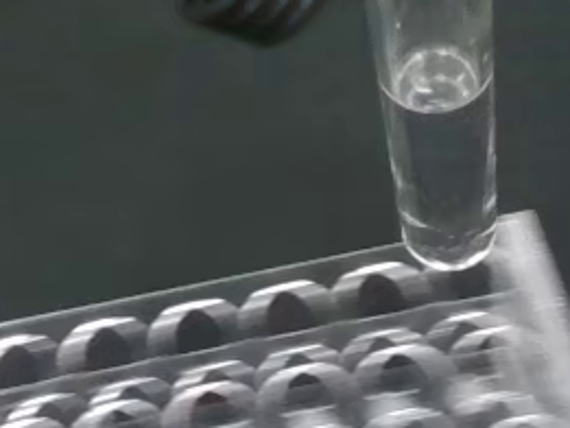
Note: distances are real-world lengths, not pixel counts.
<question>Find the distance between the point at x=289, y=153 and the point at x=381, y=287.</question>
<answer>~6.4 centimeters</answer>
<question>what depth is the point at x=3, y=27 at</question>
<answer>~50.6 centimeters</answer>
<question>Estimate the distance from the camera to the point at x=289, y=153.</question>
<answer>~46.0 centimeters</answer>
